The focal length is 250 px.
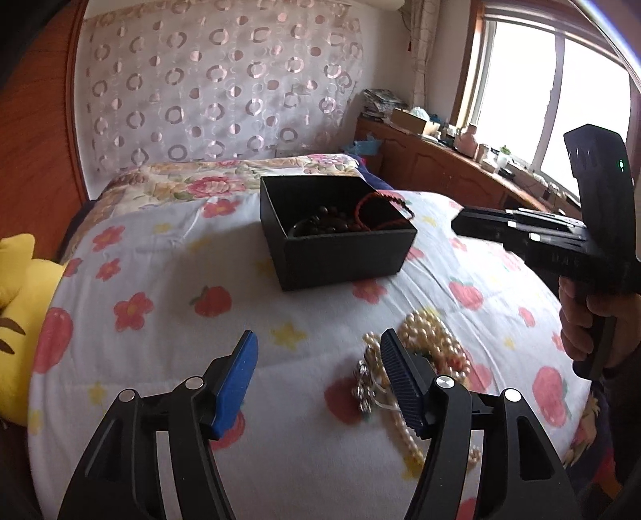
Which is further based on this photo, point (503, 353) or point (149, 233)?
point (149, 233)

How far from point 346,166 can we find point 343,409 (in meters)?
1.286

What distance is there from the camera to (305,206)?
0.956 ft

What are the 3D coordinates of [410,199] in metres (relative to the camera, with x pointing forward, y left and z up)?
(0.421, -0.168, 0.135)

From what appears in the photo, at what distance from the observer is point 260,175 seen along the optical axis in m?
1.088

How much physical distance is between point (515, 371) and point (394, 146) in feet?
6.198

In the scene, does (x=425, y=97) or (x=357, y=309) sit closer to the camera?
(x=357, y=309)

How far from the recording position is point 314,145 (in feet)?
6.495

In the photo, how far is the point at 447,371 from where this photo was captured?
0.168m

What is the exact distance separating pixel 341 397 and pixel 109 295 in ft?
0.758

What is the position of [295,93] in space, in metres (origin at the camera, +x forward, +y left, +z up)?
(1.615, 0.195, 1.450)

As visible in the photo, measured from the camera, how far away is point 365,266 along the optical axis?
0.225 metres

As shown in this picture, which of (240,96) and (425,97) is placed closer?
(240,96)

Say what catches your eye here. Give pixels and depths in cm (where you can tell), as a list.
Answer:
- dark bead bracelet (332, 222)
- black open box (341, 249): 19.9 cm
- pearl necklace (436, 352)
- red cord bracelet (381, 210)
- wooden cabinet (440, 168): 136.3 cm
- yellow plush toy (15, 280)

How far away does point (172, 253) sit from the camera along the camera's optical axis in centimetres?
23.1

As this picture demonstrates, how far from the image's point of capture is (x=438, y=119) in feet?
5.207

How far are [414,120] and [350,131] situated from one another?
0.707 m

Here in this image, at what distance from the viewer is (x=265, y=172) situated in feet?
3.669
